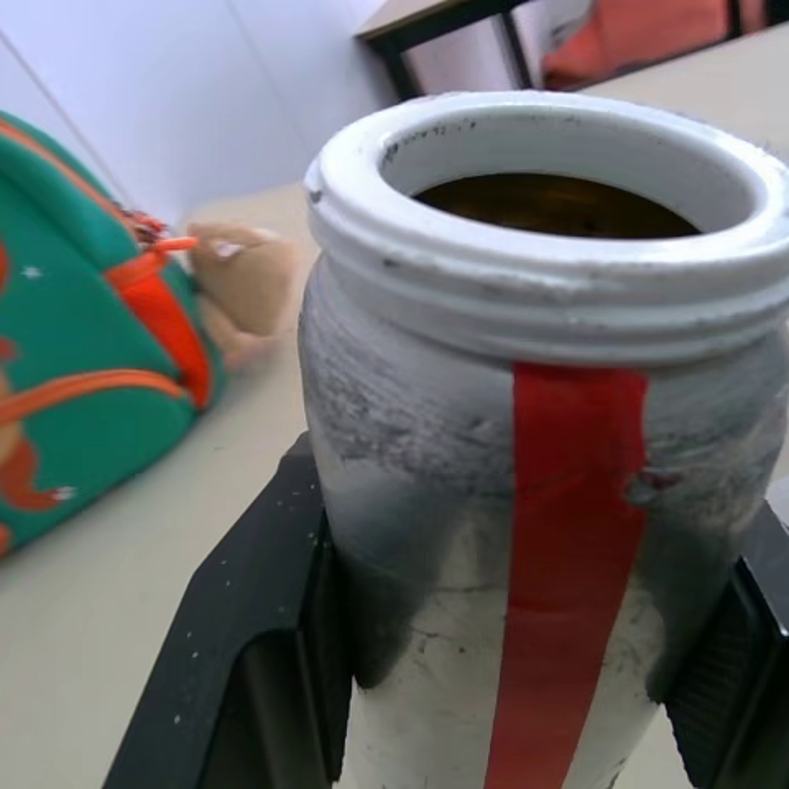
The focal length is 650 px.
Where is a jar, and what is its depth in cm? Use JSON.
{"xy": [503, 516], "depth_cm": 5.4}
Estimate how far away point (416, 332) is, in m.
0.052
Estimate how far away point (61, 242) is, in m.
0.341
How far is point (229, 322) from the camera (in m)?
0.417
